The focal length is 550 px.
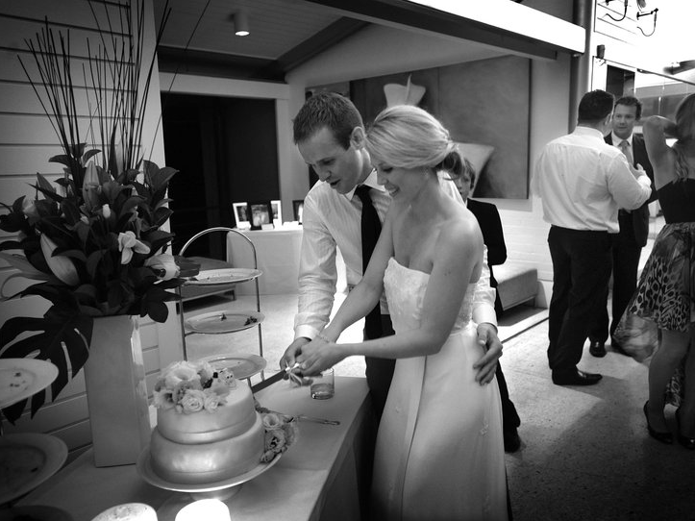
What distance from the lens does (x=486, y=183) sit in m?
5.50

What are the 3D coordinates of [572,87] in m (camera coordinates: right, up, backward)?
(1.99, 1.52, -4.91)

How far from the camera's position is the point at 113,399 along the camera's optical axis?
123 cm

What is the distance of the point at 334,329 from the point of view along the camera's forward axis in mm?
1585

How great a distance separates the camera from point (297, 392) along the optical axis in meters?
1.67

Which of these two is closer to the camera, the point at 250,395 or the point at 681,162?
the point at 250,395

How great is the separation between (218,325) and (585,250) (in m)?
2.25

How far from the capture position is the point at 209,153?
299 inches

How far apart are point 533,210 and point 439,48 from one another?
6.26ft

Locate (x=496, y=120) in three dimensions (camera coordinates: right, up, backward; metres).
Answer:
(1.43, 1.35, -5.35)

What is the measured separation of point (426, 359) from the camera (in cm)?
151

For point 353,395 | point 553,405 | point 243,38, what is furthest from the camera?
point 243,38

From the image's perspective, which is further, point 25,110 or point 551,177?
point 551,177

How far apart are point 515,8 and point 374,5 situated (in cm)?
136

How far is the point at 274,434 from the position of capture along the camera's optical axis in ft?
3.89

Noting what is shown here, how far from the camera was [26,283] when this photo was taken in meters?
2.12

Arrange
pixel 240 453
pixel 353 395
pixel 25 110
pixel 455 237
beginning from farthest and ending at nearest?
pixel 25 110
pixel 353 395
pixel 455 237
pixel 240 453

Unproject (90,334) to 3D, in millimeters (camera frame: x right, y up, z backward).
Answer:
(-523, -152, -1129)

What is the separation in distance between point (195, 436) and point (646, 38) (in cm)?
646

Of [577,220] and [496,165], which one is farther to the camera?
[496,165]

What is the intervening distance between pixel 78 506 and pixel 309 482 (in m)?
0.45

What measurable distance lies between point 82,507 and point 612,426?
2763mm

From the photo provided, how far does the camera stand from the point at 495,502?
1555 millimetres
